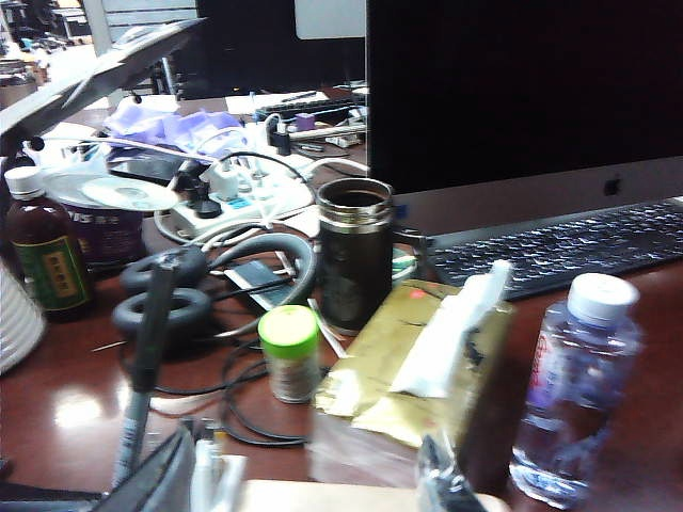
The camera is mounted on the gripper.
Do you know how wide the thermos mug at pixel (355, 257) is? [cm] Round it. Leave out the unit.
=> 8
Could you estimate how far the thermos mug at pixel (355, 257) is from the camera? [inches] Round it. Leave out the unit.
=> 19
